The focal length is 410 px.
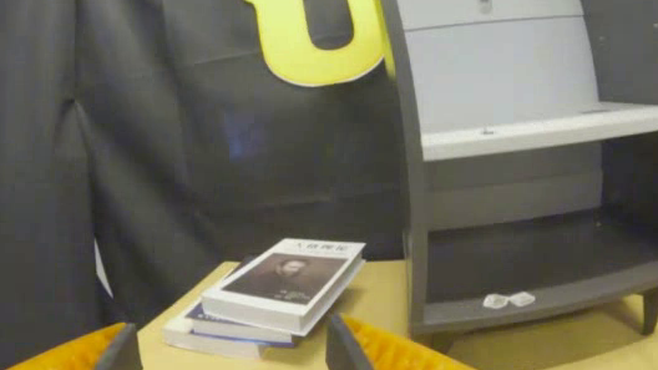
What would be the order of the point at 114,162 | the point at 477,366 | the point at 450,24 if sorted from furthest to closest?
the point at 114,162, the point at 450,24, the point at 477,366

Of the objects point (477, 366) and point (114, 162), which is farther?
point (114, 162)

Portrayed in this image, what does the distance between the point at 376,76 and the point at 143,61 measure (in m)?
0.56

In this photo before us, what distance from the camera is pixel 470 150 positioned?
0.37 meters

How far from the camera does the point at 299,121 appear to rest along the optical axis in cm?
85.1

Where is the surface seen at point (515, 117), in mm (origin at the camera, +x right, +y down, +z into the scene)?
(330, -118, 631)

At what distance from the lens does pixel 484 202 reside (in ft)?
2.11

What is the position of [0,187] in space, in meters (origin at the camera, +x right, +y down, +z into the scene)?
(-0.708, 0.031, 0.656)

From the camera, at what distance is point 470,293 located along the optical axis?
44.8cm

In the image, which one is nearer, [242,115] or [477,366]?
[477,366]

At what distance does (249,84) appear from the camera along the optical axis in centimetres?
84.6

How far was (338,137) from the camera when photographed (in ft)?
2.78

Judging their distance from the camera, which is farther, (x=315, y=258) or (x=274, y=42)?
(x=274, y=42)

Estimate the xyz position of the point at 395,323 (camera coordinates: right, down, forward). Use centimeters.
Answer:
(12.1, 26.1, 62.7)

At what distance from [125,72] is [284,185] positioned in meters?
0.50

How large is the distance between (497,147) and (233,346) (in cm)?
48.2

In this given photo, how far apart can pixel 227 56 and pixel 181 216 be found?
463 mm

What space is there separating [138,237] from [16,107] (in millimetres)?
485

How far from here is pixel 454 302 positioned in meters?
0.43

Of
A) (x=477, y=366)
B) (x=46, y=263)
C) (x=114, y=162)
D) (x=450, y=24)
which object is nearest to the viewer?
(x=477, y=366)

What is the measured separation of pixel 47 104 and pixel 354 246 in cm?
80.5

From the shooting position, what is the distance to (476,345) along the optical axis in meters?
0.53

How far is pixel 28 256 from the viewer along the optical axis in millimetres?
710
